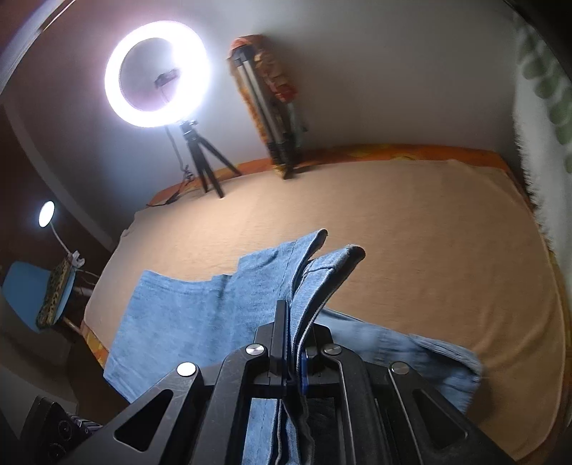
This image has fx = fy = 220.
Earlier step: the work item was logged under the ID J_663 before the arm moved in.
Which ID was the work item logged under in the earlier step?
The work item was logged under the ID J_663.
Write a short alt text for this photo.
A robot gripper works with blue fabric on a tan-covered surface, with a glowing ring light in the background.
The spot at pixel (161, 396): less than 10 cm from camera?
yep
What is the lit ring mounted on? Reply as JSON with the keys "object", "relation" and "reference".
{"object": "ring light", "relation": "on", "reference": "black tripod"}
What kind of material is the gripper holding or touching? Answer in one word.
Fabric
